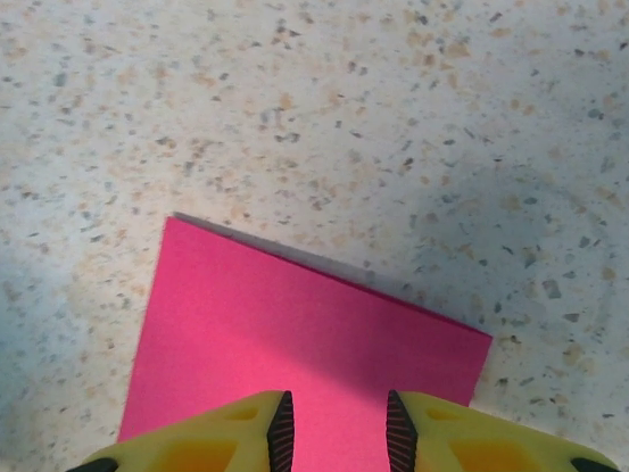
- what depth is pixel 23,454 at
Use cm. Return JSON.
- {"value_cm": 16}
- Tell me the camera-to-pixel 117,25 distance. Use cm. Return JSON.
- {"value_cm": 14}
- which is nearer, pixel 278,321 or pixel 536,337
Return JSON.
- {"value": "pixel 536,337"}
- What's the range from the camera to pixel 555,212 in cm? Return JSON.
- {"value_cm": 10}
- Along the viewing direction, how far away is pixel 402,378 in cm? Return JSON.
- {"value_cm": 11}
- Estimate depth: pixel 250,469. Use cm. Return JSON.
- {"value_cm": 6}
